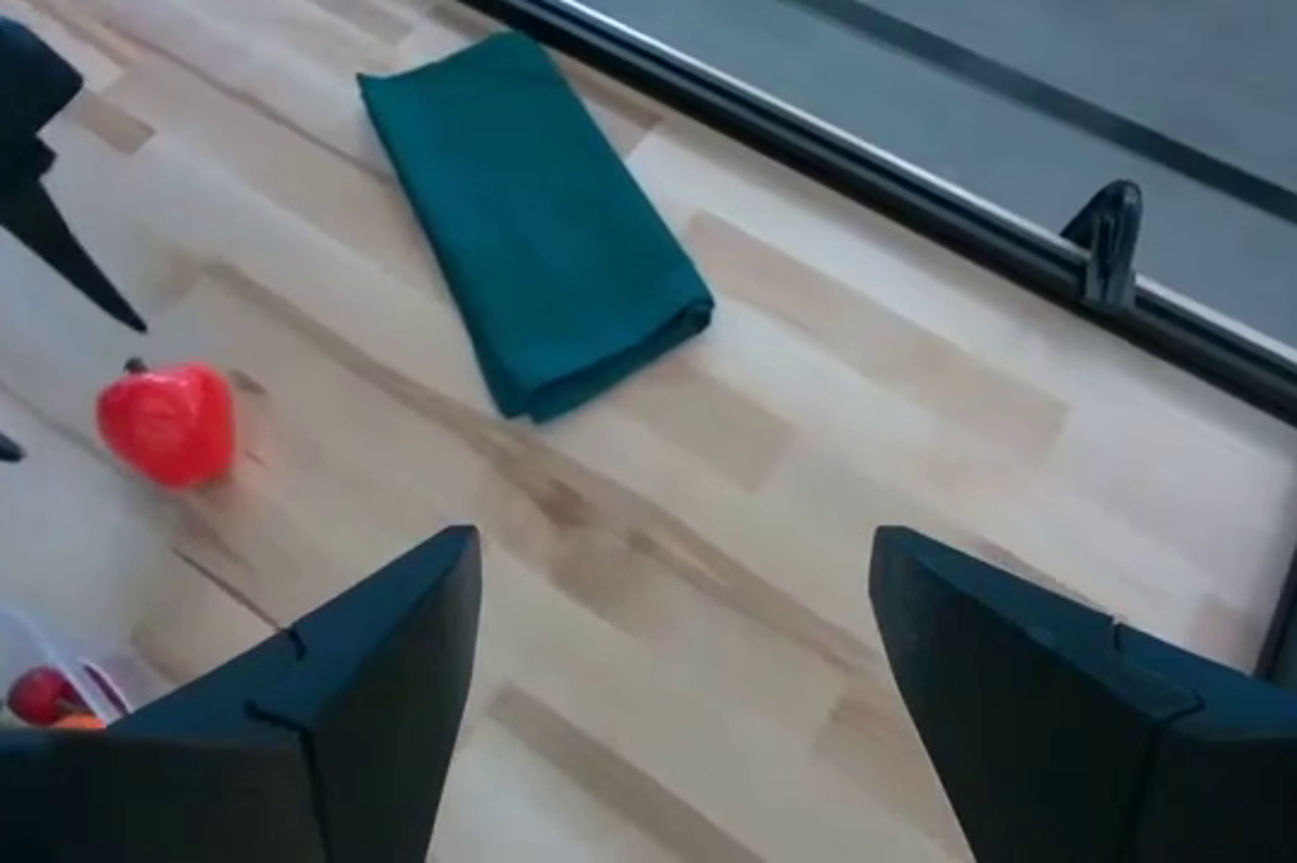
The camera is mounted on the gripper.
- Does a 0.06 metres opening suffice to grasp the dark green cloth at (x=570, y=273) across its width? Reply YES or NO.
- NO
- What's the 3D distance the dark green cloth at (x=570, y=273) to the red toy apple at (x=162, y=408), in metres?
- Just about 0.203 metres.
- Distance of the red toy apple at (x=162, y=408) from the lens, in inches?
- The depth is 13.7 inches.
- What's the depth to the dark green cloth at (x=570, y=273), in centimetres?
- 41.6 centimetres, roughly.
